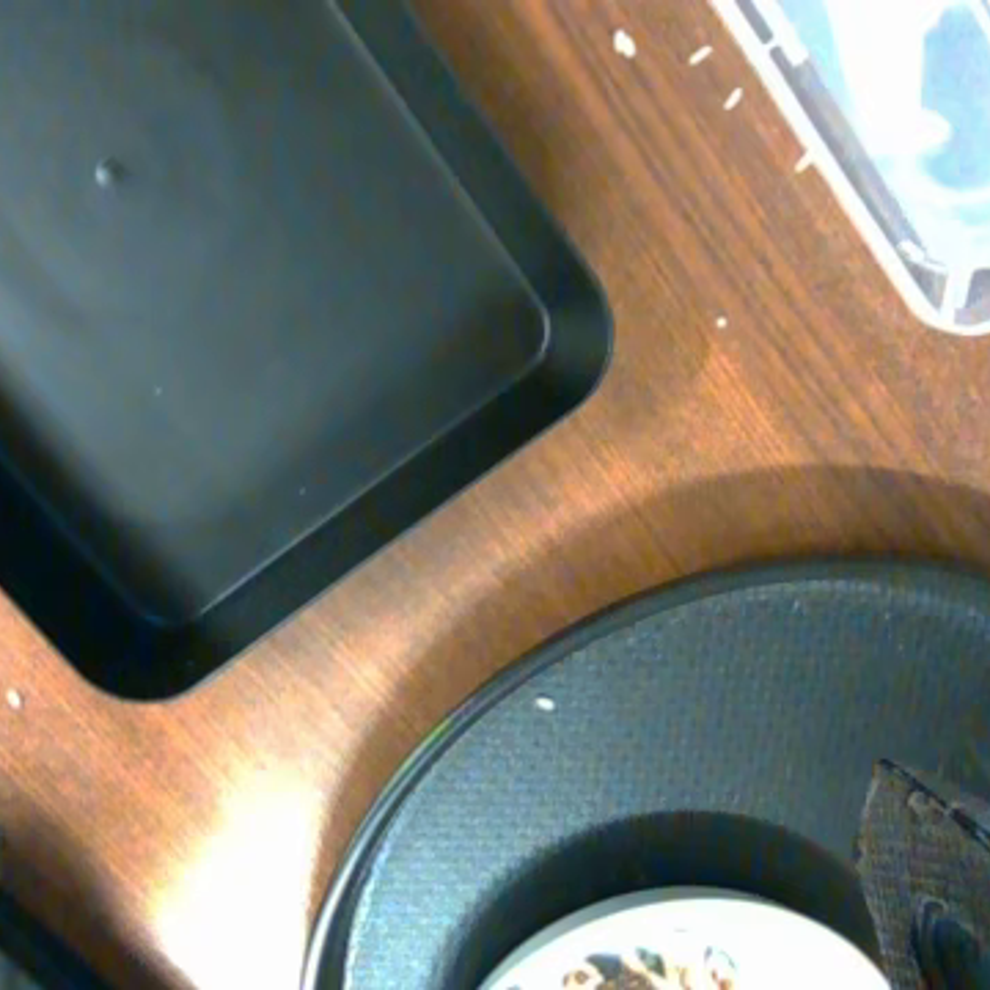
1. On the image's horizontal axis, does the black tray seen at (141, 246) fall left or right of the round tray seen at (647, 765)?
Left.
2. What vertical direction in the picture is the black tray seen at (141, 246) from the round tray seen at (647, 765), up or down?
Up.
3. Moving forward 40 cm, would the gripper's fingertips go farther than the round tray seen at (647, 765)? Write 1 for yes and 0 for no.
1
